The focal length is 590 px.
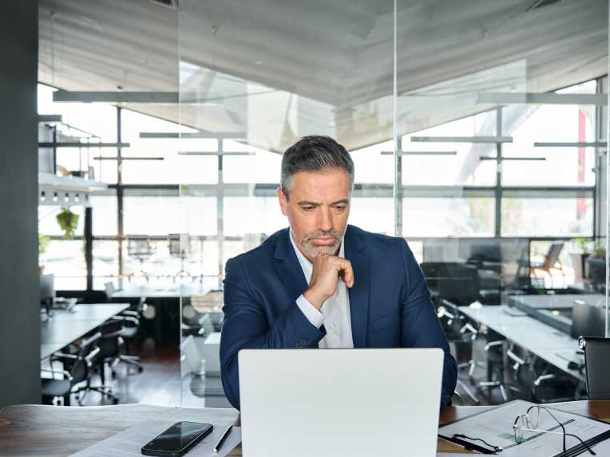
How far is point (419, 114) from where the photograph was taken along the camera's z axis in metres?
3.92

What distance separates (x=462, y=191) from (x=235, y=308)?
2514 millimetres

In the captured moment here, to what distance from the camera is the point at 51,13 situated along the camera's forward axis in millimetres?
6826

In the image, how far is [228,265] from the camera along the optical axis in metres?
1.90

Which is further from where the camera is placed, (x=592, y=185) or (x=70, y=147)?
(x=70, y=147)

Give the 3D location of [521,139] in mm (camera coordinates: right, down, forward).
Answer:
(1462, -603, 3928)

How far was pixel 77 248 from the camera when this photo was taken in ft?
31.9

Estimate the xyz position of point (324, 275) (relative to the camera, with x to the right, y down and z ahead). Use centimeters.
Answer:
(5, 13, 159)

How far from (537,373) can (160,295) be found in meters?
5.55

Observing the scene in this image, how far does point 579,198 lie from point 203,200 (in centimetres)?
249

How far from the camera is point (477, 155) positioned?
3.91 meters

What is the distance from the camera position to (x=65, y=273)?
968cm

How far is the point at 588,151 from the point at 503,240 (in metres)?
0.82

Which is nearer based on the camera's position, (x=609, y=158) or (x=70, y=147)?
(x=609, y=158)

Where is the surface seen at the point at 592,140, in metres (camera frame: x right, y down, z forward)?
(1.94, -0.59, 3.93)

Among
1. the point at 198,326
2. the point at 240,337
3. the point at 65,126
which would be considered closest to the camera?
the point at 240,337

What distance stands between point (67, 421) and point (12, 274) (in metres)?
2.89

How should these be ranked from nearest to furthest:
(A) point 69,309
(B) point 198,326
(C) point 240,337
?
(C) point 240,337
(B) point 198,326
(A) point 69,309

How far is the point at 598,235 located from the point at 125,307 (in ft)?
18.1

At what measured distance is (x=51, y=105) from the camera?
8103 mm

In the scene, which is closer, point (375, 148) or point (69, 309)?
point (375, 148)

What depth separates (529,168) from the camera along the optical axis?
12.9 feet

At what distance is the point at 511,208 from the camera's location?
155 inches
